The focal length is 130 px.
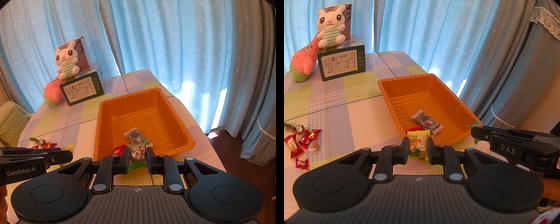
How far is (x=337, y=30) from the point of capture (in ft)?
1.200

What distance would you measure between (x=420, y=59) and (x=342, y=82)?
0.609m

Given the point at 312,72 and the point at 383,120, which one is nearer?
the point at 383,120

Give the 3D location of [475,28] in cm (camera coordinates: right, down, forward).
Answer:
(41.0, -58.7, 74.6)

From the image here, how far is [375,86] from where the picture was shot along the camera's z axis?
46.2 centimetres

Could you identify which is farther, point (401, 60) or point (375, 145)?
point (401, 60)

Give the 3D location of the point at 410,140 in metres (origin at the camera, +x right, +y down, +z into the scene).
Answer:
(-0.009, 0.035, 0.141)

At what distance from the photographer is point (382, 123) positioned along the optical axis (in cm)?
35.6

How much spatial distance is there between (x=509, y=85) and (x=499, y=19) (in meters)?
0.611

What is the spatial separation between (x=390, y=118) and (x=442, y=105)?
180 mm

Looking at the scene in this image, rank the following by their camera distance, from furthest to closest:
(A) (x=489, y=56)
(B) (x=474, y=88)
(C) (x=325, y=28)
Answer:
1. (B) (x=474, y=88)
2. (A) (x=489, y=56)
3. (C) (x=325, y=28)

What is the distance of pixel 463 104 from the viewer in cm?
37.3

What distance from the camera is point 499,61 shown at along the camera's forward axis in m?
0.957

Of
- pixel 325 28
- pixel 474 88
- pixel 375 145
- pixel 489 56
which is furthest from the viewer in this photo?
pixel 474 88

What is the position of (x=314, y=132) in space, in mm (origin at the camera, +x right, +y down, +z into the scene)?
(-280, 63, 259)

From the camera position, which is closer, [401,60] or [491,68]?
[401,60]

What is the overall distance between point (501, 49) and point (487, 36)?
181 mm

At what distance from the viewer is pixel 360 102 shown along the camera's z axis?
395 mm

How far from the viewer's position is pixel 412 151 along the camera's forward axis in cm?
13.2

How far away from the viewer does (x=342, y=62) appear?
0.436m

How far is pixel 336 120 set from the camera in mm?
326

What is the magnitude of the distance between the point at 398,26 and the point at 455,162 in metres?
0.860

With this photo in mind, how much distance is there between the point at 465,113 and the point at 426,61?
671mm
